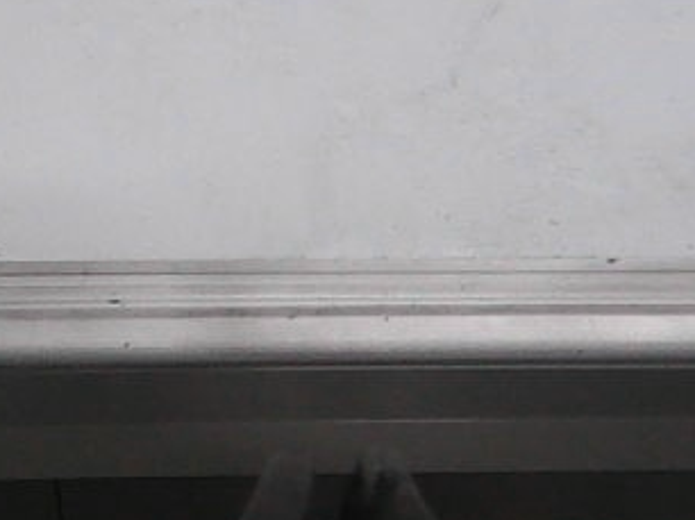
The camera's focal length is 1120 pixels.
The surface at (432, 137) is at a depth of 0.213 metres.
Along the camera's viewing axis, the surface at (73, 330) is 0.199 metres out.
The real-world distance between the surface at (130, 32) and the surface at (310, 205) is approximately 0.047 metres.
Along the camera's viewing axis, the surface at (37, 382) is 0.192 metres out.
Going straight from the surface at (37, 382) to the surface at (73, 330) covers 0.012 metres.
Seen from the camera, the surface at (130, 32) lies at a depth of 0.208 metres.
